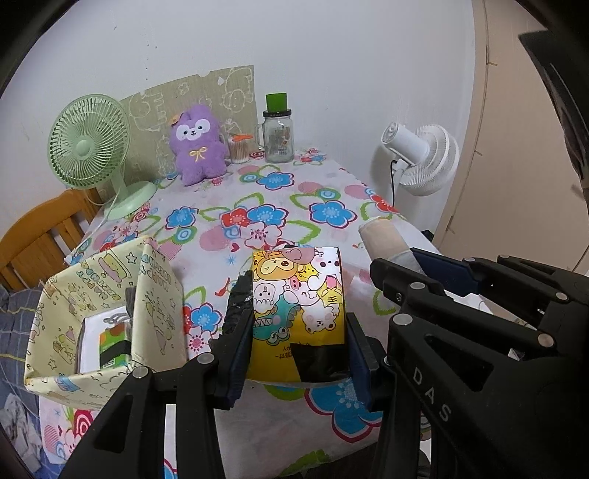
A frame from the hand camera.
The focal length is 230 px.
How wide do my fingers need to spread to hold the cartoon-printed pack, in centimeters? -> From the image, the width of the cartoon-printed pack is estimated at 4.4 centimeters.
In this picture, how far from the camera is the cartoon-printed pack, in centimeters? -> The cartoon-printed pack lies at roughly 10.5 centimeters from the camera.
